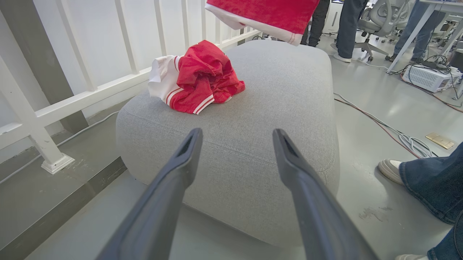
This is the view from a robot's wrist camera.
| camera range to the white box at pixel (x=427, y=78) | 62.9 in |
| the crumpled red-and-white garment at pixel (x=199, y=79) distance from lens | 14.8 in |
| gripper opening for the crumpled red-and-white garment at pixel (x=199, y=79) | 4.4 in |
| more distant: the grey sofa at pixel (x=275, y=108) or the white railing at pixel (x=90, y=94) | the white railing |
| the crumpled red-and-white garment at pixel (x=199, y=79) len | 7.6 in |
